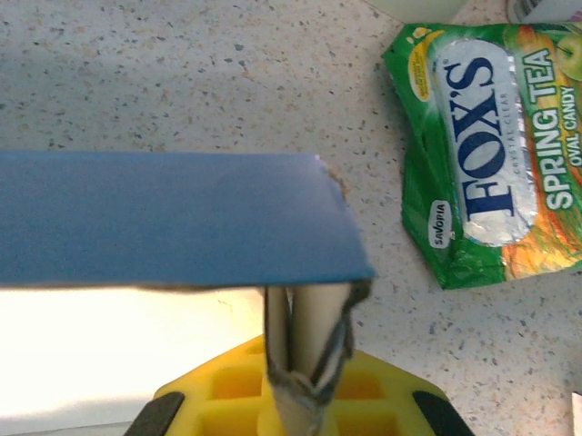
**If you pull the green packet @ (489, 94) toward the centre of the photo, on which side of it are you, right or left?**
left

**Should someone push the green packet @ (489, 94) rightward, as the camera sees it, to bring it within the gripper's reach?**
no

